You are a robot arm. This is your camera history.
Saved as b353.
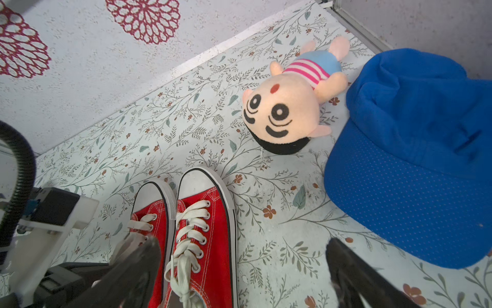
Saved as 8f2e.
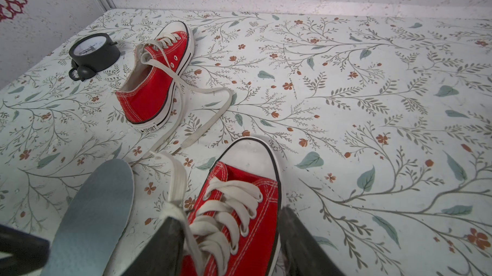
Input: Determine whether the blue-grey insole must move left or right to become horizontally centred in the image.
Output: right
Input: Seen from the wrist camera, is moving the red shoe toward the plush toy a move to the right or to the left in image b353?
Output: right
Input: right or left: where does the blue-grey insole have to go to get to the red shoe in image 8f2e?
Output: right
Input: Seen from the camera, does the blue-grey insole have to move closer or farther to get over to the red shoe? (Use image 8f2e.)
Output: closer
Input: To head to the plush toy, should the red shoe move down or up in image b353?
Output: up
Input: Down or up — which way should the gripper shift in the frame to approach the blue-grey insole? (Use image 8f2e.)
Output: down
